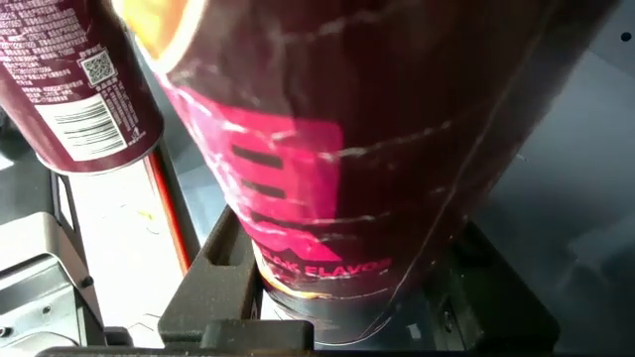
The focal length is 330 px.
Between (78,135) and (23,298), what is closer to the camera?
(78,135)

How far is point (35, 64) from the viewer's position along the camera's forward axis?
11.8 centimetres

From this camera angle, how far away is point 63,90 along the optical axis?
129 millimetres

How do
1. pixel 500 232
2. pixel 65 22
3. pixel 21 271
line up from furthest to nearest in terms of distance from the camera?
pixel 21 271, pixel 500 232, pixel 65 22

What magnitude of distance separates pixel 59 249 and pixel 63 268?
0.02 m

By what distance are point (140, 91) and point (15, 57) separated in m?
0.05

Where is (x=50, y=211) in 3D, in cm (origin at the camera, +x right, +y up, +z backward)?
(-26.3, -3.4, -31.8)

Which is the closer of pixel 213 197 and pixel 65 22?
pixel 65 22

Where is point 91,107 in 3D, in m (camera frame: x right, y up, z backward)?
(-0.097, 0.031, -0.140)

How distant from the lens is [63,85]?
0.418ft

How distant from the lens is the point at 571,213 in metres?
0.17

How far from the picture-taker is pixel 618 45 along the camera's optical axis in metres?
0.21

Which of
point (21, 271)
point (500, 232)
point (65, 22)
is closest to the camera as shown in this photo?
point (65, 22)

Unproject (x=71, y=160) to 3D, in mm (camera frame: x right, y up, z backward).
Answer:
(-117, 8, -155)

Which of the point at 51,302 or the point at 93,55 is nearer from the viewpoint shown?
the point at 93,55

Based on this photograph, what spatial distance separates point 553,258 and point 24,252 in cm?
40.7

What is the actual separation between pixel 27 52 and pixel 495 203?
22.4cm

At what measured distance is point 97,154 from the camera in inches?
6.17

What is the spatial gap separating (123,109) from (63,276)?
0.24 metres

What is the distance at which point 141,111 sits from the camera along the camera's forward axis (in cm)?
16.2

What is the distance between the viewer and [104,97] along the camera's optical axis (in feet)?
0.46

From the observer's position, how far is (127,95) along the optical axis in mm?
151

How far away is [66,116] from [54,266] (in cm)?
24.1
